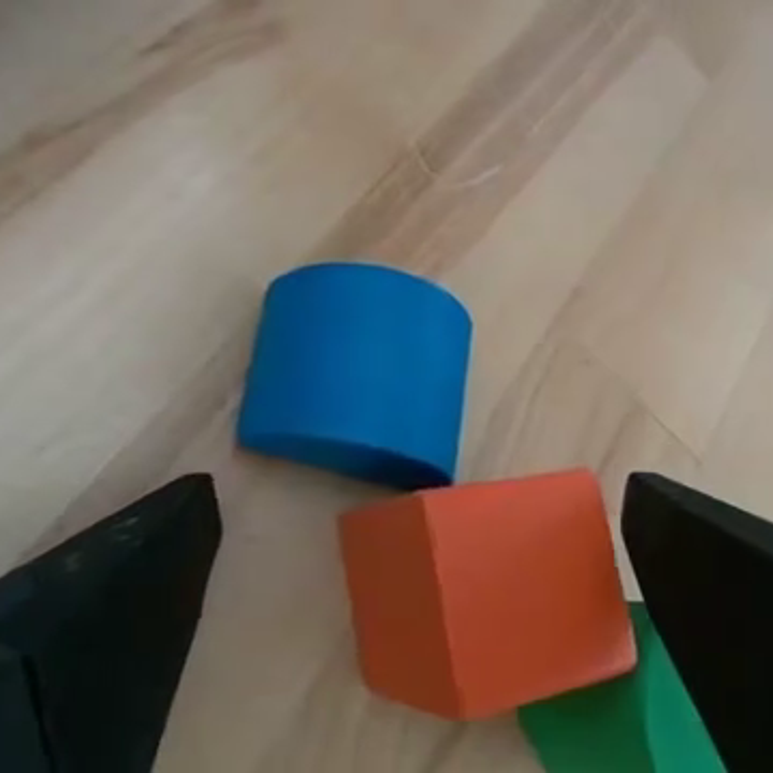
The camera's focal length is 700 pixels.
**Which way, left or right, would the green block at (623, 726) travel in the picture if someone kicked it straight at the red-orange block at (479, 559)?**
left

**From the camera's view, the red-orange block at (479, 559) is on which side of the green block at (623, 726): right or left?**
left

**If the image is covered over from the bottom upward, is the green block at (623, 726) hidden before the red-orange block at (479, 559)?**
yes

